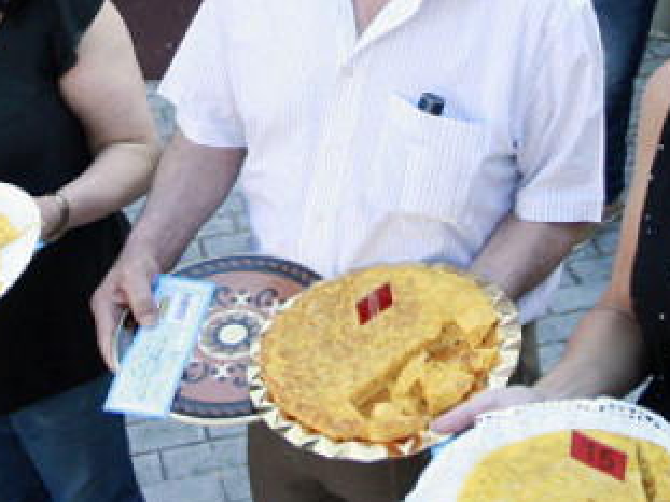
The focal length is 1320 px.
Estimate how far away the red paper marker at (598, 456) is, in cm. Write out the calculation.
Edge pixels: (569, 442), (627, 468)
True size parallel to the image plane ≈ 10.5 cm
Size in pixels = √((627 - 569)² + (468 - 442)²) = 64 px
Distance = focal length × true size / size in pixels = 1320 × 10.5 / 64 = 216.6 cm
